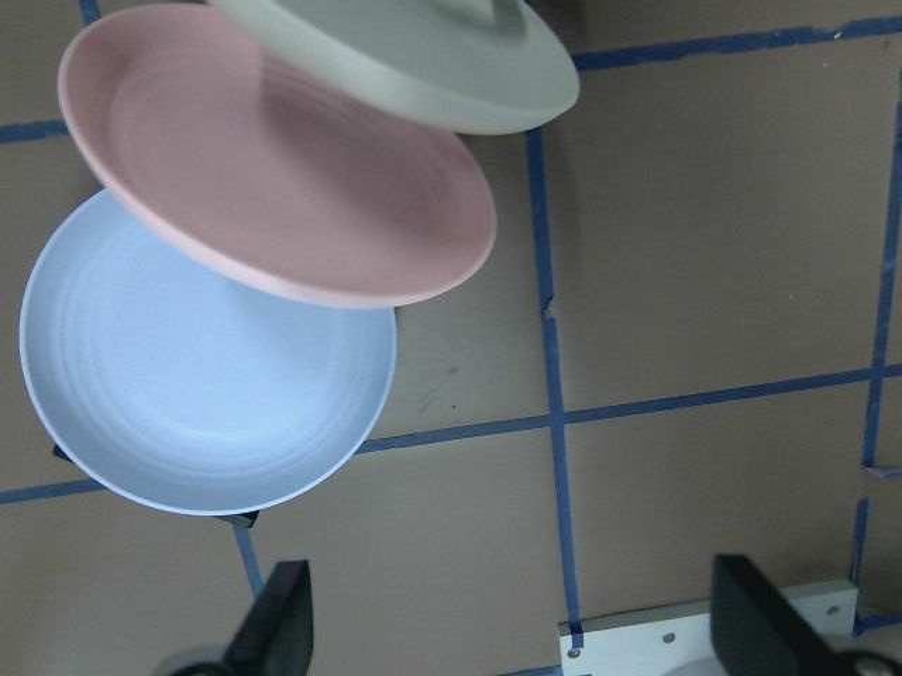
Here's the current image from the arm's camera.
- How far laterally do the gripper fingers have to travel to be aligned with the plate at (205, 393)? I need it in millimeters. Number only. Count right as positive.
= -166
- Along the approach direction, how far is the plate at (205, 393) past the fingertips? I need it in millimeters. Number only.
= 241
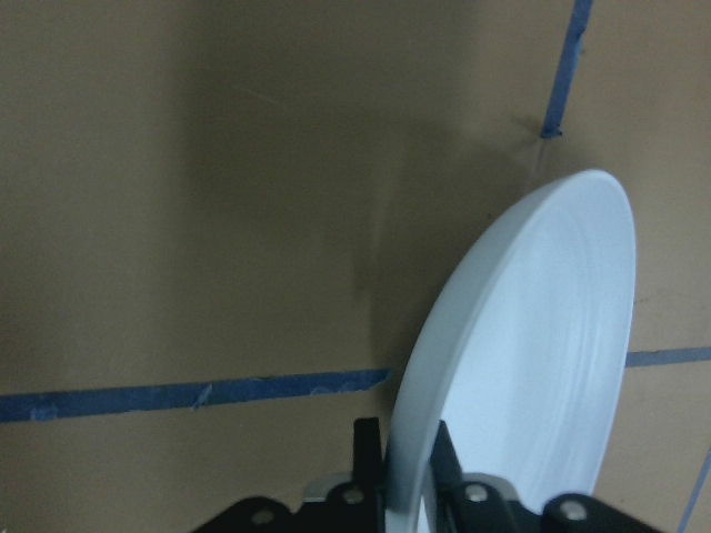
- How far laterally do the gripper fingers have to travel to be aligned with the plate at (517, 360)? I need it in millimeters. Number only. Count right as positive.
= +64
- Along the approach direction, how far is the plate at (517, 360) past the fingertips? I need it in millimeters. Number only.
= 88
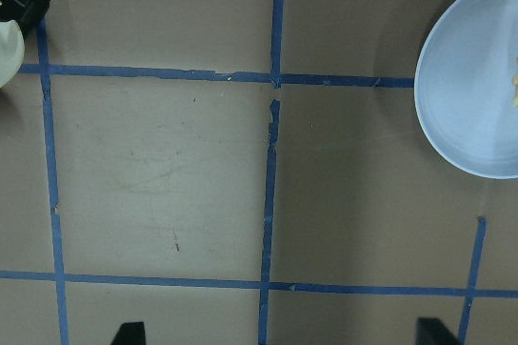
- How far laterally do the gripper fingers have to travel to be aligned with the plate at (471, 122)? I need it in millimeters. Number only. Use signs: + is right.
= +229
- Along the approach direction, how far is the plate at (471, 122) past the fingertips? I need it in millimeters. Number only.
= 312
